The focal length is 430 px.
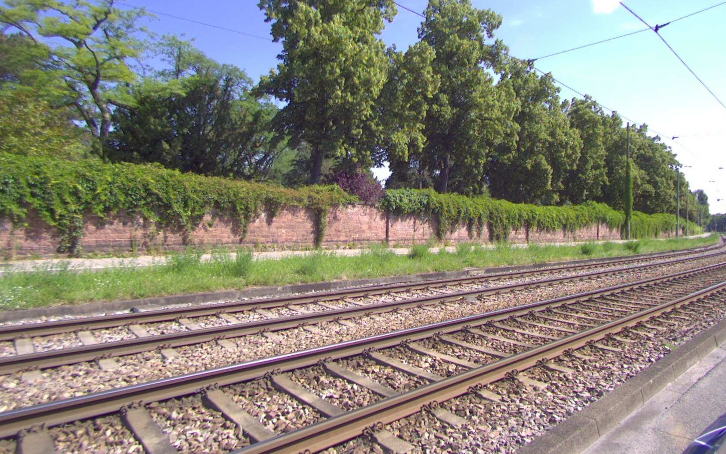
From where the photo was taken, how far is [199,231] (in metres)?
14.8

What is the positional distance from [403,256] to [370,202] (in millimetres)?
6696

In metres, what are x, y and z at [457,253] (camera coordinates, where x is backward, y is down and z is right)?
(-14.63, 0.87, 3.17)

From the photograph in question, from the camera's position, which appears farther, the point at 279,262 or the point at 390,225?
the point at 390,225

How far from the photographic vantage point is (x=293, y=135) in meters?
22.1

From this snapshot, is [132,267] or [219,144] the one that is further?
[219,144]

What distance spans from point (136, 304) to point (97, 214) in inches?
281

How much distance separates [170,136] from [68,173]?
39.5 feet

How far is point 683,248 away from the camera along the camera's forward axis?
29863mm

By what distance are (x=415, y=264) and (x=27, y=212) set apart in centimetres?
1047

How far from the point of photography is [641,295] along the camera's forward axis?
988cm

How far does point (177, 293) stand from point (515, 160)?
107 feet

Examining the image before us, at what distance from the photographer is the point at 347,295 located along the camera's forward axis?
8.81 meters

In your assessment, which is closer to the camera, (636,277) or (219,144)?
(636,277)

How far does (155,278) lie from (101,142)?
19.7 metres

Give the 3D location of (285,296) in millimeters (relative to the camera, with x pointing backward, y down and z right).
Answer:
(-7904, 1227, -1423)

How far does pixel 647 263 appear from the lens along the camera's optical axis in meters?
18.7

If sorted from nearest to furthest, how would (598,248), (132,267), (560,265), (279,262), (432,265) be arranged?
(132,267) < (279,262) < (432,265) < (560,265) < (598,248)

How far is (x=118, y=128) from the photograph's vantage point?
82.3 ft

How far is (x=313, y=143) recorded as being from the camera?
20.4 meters

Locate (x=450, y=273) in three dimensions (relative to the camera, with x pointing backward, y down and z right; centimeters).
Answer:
(-1225, 126, 247)

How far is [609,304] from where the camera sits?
8795mm

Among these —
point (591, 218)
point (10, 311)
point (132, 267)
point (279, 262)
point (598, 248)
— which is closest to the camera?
point (10, 311)
